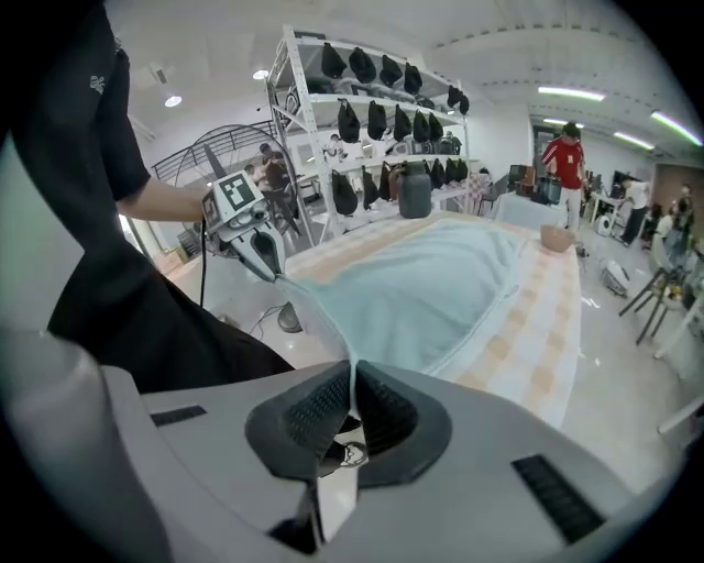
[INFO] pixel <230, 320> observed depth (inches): 56.1
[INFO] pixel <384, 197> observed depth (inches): 43.1
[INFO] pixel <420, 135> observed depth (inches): 39.9
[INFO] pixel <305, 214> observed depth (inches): 55.6
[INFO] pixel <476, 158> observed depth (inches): 130.6
